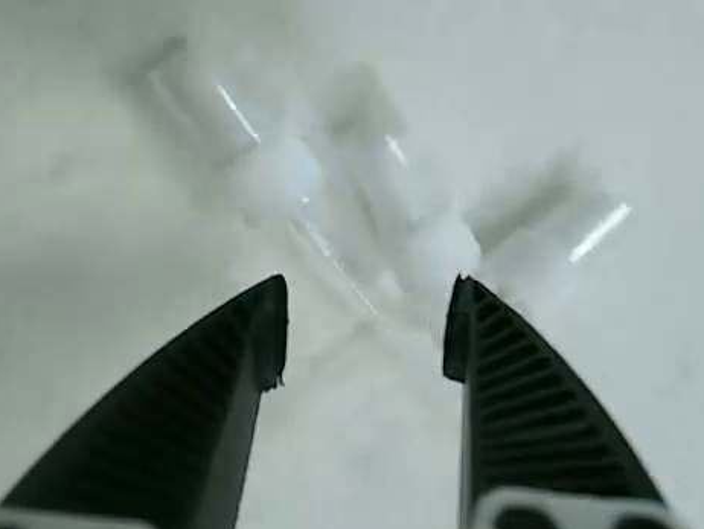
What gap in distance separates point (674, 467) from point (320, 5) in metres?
0.220

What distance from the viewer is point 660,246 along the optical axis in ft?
0.829

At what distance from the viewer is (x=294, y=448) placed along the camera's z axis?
9.01 inches

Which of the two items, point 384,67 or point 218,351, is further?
point 384,67

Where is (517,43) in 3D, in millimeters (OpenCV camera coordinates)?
(53, -71, 219)

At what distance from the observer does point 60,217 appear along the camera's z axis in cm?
19.4

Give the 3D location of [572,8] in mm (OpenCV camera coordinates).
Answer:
(72, -84, 222)

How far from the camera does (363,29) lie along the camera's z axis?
204mm

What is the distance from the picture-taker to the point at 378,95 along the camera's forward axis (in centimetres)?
20.9

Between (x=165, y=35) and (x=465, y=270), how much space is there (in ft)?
0.386

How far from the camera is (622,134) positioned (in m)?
0.236

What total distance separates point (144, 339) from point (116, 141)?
0.060m

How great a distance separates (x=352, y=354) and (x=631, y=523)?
0.490 feet

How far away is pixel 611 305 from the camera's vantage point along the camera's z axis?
0.253m

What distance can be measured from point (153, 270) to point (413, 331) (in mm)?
86

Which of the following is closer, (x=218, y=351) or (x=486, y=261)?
(x=218, y=351)

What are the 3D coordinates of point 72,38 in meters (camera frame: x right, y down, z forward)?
(-0.075, -0.061, 0.183)

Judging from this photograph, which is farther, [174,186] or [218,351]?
[174,186]

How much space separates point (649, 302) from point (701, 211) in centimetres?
3.8

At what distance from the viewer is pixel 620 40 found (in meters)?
0.230

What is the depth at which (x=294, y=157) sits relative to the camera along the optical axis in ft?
0.673
